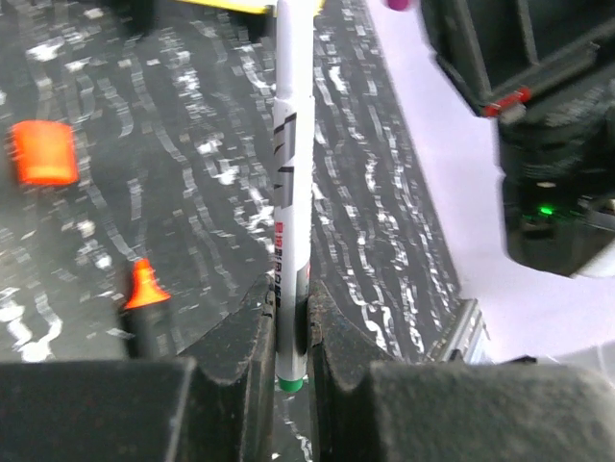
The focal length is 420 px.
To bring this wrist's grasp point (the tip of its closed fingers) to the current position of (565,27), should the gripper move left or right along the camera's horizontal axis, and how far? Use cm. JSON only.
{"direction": "right", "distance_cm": 11.2}

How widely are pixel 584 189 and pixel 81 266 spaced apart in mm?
315

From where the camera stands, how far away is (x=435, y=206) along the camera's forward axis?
833 millimetres

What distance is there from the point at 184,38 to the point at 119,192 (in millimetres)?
162

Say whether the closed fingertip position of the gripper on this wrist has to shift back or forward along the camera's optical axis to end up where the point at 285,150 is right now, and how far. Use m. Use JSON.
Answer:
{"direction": "back", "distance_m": 0.045}

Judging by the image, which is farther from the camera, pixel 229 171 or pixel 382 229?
pixel 382 229

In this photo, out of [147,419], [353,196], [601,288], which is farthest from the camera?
[601,288]

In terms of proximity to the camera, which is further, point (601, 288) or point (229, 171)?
point (601, 288)

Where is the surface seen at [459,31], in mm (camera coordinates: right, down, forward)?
(60, -79, 165)

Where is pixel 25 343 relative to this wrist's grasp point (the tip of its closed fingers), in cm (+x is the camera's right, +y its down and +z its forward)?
(-13.5, 3.7, 5.2)

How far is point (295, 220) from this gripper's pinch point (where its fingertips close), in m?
0.043

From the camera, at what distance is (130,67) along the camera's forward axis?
0.967ft

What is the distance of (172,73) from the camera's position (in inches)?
12.86

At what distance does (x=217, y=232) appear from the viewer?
0.326 m

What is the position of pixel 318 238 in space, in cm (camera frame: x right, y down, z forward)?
(1.1, 0.8, 44.2)

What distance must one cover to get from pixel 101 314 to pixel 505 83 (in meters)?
0.238

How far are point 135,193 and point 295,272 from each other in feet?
0.640

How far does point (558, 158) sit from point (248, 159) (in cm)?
24.2

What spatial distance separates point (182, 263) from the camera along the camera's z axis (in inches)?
11.45

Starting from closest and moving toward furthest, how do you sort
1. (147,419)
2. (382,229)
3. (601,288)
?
(147,419)
(382,229)
(601,288)

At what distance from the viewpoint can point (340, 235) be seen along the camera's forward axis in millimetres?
484

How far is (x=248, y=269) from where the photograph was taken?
0.344m

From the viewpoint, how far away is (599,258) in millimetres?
296

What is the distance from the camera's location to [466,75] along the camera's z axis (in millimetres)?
183

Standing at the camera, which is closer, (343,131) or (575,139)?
(575,139)

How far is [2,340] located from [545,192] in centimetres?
32.5

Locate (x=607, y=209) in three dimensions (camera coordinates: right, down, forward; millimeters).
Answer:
(203, -15, 283)
